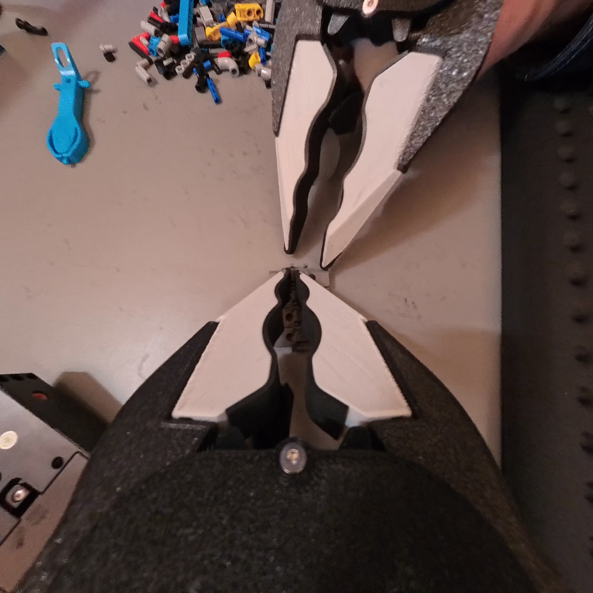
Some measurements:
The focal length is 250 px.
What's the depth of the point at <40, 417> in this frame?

Looks like 118 millimeters.

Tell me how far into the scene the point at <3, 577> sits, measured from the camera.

The depth is 102 millimeters.

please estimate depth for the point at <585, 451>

Estimated at 120 millimeters.

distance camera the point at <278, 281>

Around 122 millimeters.

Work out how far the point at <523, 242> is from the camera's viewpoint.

Roughly 158 millimeters.

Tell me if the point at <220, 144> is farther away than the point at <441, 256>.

yes

